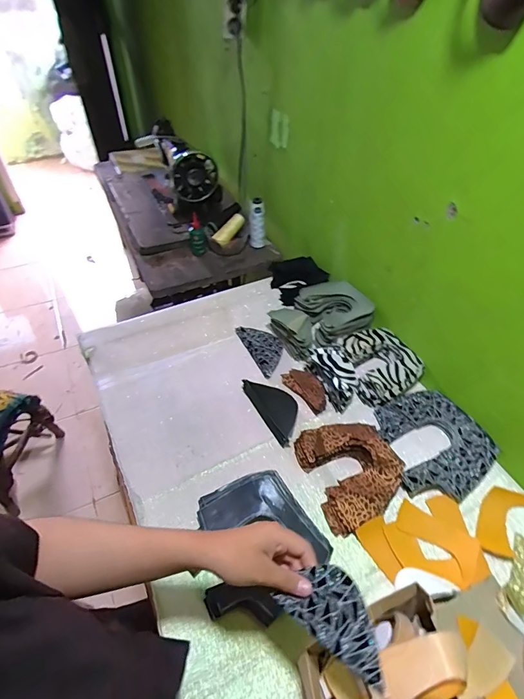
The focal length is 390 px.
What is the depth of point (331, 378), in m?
0.727
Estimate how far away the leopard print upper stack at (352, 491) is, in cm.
64.1
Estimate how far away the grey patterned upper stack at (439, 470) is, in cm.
68.1
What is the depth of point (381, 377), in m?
0.767
